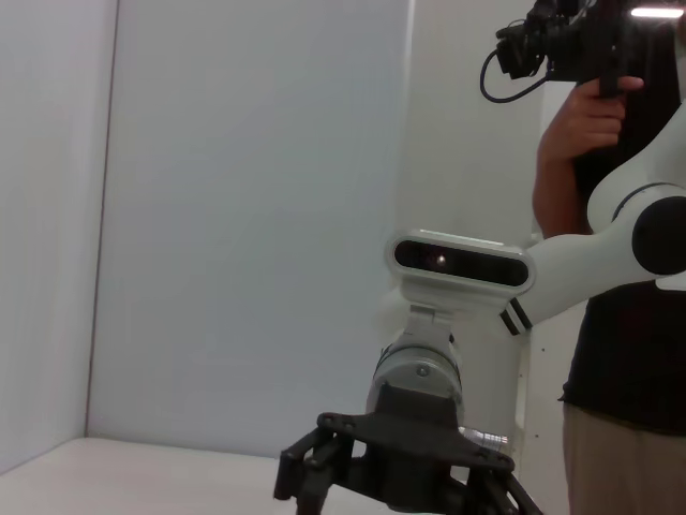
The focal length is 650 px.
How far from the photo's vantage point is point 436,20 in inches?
53.21

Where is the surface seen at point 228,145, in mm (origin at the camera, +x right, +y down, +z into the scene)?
(-142, -154, 872)

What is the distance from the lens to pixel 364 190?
84.9 cm

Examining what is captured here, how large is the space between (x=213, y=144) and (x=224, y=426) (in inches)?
14.78

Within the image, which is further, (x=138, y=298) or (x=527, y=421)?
(x=527, y=421)

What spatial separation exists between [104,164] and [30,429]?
1.161 ft

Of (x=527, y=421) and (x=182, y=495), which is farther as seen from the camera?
(x=527, y=421)

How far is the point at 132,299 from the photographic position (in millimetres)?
884

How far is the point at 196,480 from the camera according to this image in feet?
2.479

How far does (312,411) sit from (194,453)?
16.1cm

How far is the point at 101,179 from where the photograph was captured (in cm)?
88.6

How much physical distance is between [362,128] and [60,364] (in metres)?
0.481

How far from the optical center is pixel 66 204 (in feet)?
2.649

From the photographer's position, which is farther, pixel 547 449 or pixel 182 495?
pixel 547 449

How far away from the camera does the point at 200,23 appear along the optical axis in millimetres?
881

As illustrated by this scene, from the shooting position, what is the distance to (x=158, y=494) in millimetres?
707

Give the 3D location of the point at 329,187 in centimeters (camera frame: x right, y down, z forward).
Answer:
(-0.8, -9.6, 85.4)

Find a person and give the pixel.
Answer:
(627, 354)
